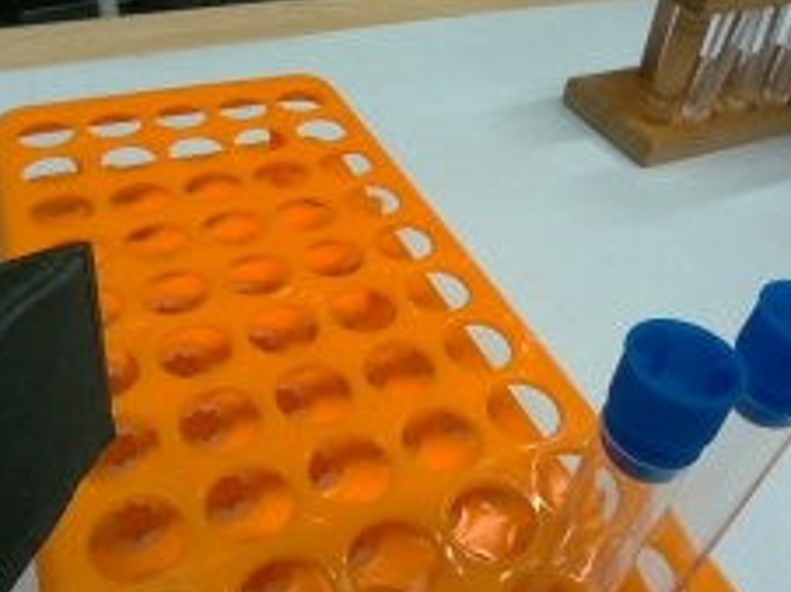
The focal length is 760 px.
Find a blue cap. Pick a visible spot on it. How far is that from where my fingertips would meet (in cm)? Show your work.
Where the fingertips would meet: at (467, 297), depth ~ 11.4 cm
Blue cap: at (677, 383), depth ~ 10.4 cm
Forward = object depth - fingertip depth = 10.4 - 11.4 = -1.0 cm
Right of the fingertips ~ 2.8 cm
Down from the fingertips ~ 1.1 cm
Straight-line distance = sqrt(forward**2 + right**2 + down**2) = sqrt((-1.0)**2 + 2.8**2 + 1.1**2) = 3.2 cm
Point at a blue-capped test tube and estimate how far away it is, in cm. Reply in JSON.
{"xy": [733, 26], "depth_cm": 35.5}
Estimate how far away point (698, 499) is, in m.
0.129
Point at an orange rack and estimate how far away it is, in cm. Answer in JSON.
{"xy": [327, 481], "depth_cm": 17.0}
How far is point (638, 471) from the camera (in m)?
0.108
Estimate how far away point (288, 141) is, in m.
0.265
